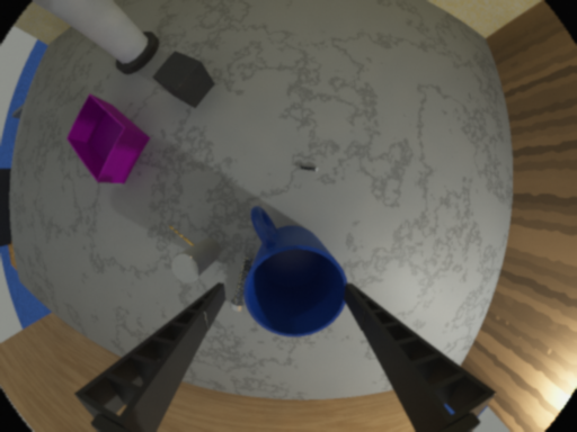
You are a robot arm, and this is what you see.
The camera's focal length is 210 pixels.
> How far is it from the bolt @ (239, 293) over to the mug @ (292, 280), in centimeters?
7.2 cm
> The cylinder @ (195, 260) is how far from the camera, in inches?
7.2 in
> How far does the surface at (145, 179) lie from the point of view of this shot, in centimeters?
25.0 cm
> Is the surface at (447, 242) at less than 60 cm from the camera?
Yes
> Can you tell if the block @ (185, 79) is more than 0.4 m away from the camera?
No
